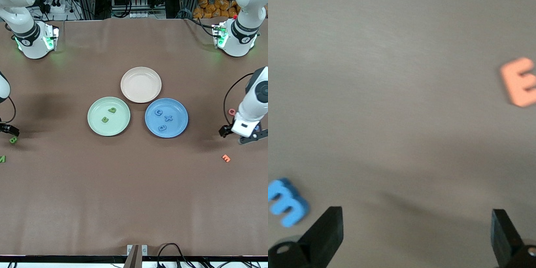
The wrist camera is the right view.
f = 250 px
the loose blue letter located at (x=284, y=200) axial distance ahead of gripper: 4.1 centimetres
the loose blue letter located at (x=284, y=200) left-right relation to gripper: left
